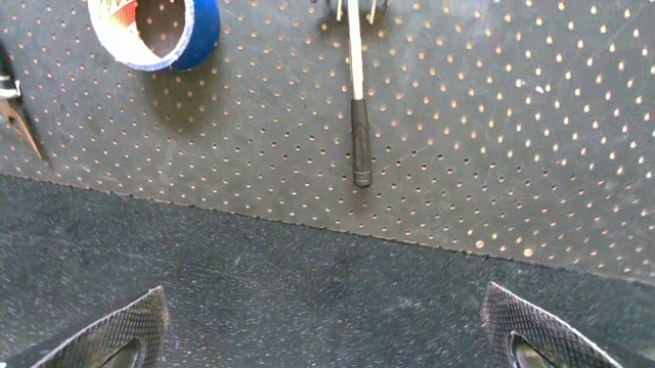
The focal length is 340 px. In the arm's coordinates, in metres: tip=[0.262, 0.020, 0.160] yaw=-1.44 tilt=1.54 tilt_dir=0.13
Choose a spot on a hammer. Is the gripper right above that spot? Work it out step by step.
Hammer: at (356, 92)
Spot straight below the gripper: below the picture
Offset right in the picture ≈ 0.025 m
Offset up in the picture ≈ 0.241 m
Picture right, in the arm's axes = (cos(yaw), sin(yaw)) = (cos(-1.44), sin(-1.44)) = (0.130, -0.991)
Picture up, in the arm's axes = (-sin(yaw), cos(yaw)) = (0.991, 0.130)
Move = offset right × picture right + offset up × picture up = 0.025 × (0.130, -0.991) + 0.241 × (0.991, 0.130) = (0.242, 0.007) m
New position = tip + move = (0.262, 0.020) + (0.242, 0.007) = (0.504, 0.027) m
Length of the move = √(0.242² + 0.007²) = 0.242 m
Lined up (within 0.02 m)? 0.242 ≥ 0.02, so no
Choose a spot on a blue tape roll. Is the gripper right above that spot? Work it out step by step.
Blue tape roll: at (154, 25)
Spot straight below the gripper: below the picture
Offset right in the picture ≈ -0.172 m
Offset up in the picture ≈ 0.276 m
Picture right, in the arm's axes = (cos(yaw), sin(yaw)) = (cos(-1.44), sin(-1.44)) = (0.130, -0.991)
Picture up, in the arm's axes = (-sin(yaw), cos(yaw)) = (0.991, 0.130)
Move = offset right × picture right + offset up × picture up = -0.172 × (0.130, -0.991) + 0.276 × (0.991, 0.130) = (0.251, 0.206) m
New position = tip + move = (0.262, 0.020) + (0.251, 0.206) = (0.513, 0.226) m
Length of the move = √(0.251² + 0.206²) = 0.325 m
Lined up (within 0.02 m)? 0.325 ≥ 0.02, so no
